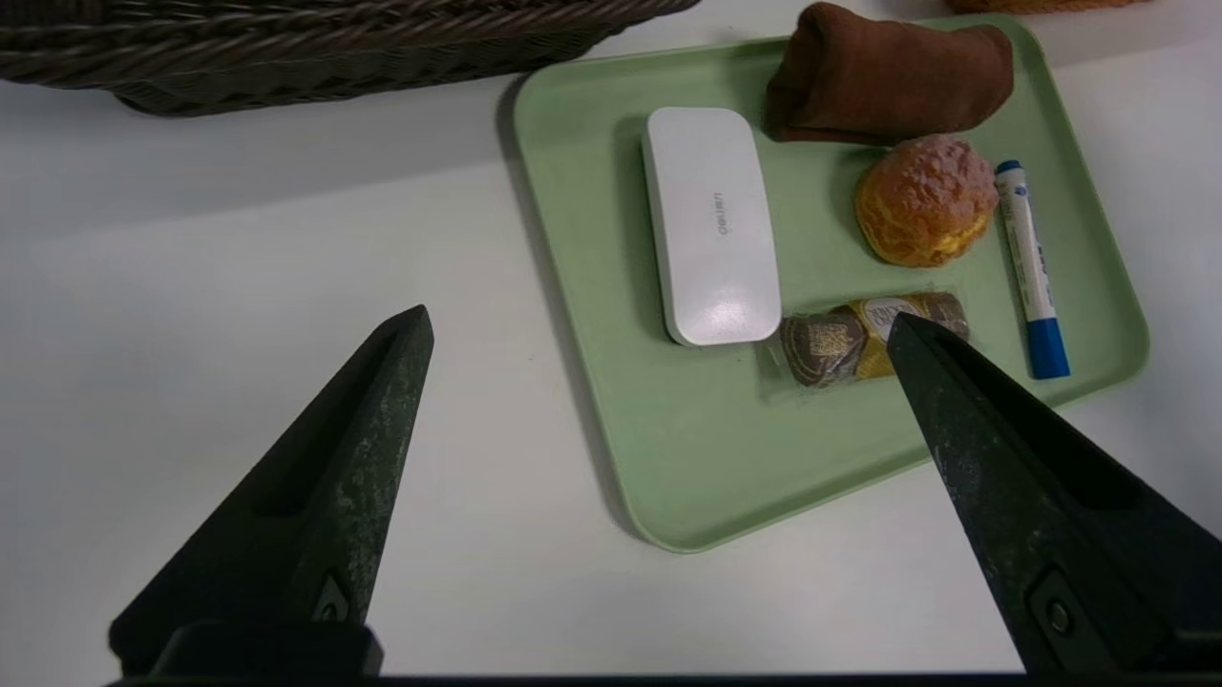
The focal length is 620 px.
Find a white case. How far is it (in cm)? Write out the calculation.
Pixel: (702, 160)
Opposite edges: (696, 108), (728, 342)
Apparent size = sqrt((728 - 696)^2 + (342 - 108)^2) = 236 px
Physical size ≈ 13.0 cm
Distance from the camera = focal length * physical size / apparent size = 620 * 13.0 / 236 = 34.2 cm
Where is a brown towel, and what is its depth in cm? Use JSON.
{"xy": [880, 82], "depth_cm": 32.6}
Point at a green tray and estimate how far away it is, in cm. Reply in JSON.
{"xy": [740, 449], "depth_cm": 33.2}
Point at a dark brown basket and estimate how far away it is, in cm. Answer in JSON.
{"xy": [188, 55], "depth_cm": 20.2}
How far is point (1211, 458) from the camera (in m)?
0.419
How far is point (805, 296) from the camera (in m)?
0.359
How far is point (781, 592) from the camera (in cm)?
32.6
